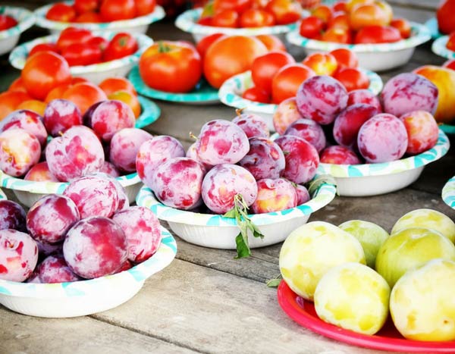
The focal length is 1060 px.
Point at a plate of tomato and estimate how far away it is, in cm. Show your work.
Location: (88, 51)
Endpoints: (12, 51), (150, 44)
Span in pixels = sqrt((150 - 12)^2 + (51 - 44)^2) = 138 px
Actual span ≈ 17.4 cm
Distance from the camera = focal length * actual span / span in pixels = 1060 * 17.4 / 138 = 133.7 cm
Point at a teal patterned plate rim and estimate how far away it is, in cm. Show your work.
Location: (221, 220)
Endpoints: (137, 204), (334, 196)
Span in pixels = sqrt((334 - 137)^2 + (204 - 196)^2) = 197 px
Actual span ≈ 16.7 cm
Distance from the camera = focal length * actual span / span in pixels = 1060 * 16.7 / 197 = 89.9 cm
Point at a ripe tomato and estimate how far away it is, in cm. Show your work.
Location: (230, 57)
Endpoints: (204, 74), (259, 40)
Span in pixels = sqrt((259 - 204)^2 + (74 - 40)^2) = 65 px
Actual span ≈ 7.7 cm
Distance from the camera = focal length * actual span / span in pixels = 1060 * 7.7 / 65 = 125.6 cm
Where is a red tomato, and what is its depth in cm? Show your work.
Location: (171, 67)
Endpoints: (139, 64), (201, 69)
Span in pixels = sqrt((201 - 139)^2 + (69 - 64)^2) = 62 px
Actual span ≈ 7.5 cm
Distance from the camera = focal length * actual span / span in pixels = 1060 * 7.5 / 62 = 128.2 cm
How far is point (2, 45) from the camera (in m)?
1.458
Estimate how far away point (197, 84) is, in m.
1.315
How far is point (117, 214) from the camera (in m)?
0.855
